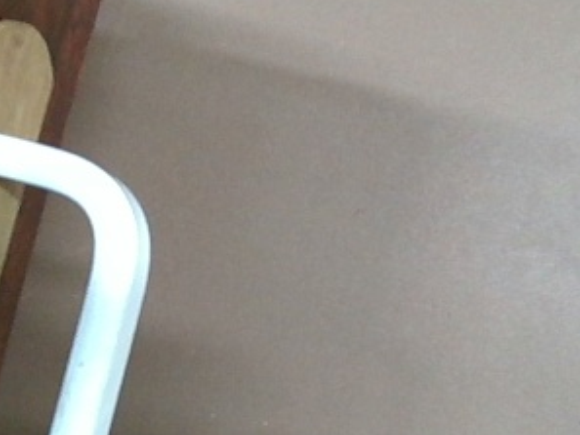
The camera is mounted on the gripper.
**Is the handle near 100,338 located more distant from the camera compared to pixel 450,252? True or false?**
false

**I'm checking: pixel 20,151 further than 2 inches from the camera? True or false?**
true

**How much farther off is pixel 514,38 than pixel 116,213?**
In this image, pixel 514,38 is behind pixel 116,213 by roughly 6.2 inches.

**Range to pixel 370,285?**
The camera sees pixel 370,285 at a depth of 11.1 inches.

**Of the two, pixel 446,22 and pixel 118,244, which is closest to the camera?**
Between pixel 446,22 and pixel 118,244, the one more in the foreground is pixel 118,244.

